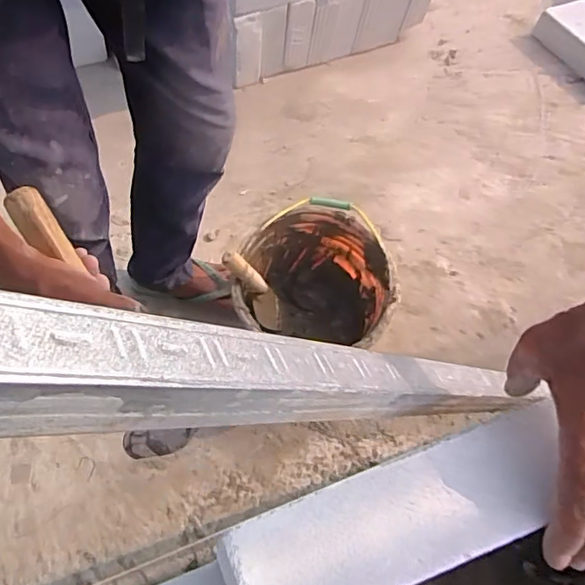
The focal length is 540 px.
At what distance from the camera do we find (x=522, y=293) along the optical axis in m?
1.237

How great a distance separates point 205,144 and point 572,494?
22.41 inches

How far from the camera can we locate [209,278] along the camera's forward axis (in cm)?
111.7

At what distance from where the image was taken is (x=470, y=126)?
1524mm

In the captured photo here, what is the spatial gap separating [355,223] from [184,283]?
356 mm

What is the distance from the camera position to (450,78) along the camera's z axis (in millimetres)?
1610

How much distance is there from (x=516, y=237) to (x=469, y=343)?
32.3 centimetres

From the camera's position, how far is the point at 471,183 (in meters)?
1.418

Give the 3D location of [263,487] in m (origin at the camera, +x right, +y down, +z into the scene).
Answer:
(-0.061, 0.361, 0.982)

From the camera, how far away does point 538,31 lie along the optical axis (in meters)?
1.717

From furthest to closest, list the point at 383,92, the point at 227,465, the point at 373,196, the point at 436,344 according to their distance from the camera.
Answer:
the point at 383,92 → the point at 373,196 → the point at 436,344 → the point at 227,465

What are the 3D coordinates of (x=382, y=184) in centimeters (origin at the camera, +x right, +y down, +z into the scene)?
(20.3, -26.0, 137.2)

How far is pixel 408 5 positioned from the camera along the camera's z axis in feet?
5.097

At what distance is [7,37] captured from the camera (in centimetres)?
48.7

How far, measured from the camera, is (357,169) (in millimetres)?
1381

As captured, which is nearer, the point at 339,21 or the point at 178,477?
the point at 178,477

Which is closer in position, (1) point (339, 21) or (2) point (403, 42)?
(1) point (339, 21)

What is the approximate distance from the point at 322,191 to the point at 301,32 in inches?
17.16

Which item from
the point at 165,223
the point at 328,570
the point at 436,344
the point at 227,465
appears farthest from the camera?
the point at 436,344

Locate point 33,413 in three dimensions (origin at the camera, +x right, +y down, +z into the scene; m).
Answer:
(-0.084, 0.039, 0.162)

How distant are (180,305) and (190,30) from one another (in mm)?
588

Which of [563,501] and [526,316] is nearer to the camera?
[563,501]

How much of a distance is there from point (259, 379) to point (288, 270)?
0.898 m
